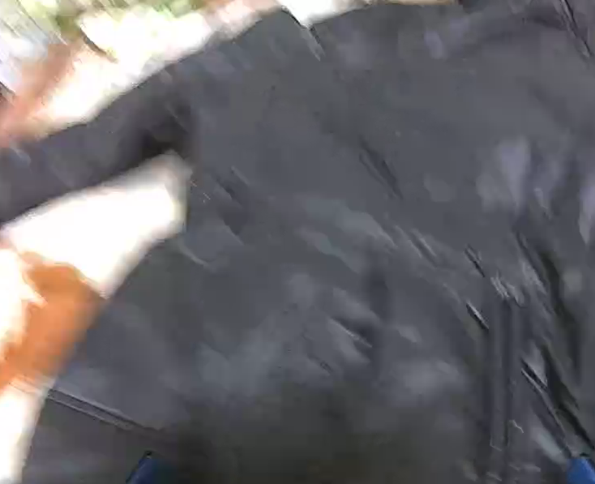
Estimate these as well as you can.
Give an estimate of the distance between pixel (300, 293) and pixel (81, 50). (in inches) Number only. 22.5
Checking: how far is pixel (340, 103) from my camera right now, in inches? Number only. 10.0
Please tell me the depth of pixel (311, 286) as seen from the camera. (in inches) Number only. 6.8
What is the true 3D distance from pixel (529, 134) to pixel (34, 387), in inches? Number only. 9.9
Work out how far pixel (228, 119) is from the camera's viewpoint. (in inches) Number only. 10.8
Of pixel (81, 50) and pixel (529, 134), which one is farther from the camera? pixel (81, 50)
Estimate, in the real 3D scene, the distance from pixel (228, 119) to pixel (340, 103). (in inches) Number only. 2.5
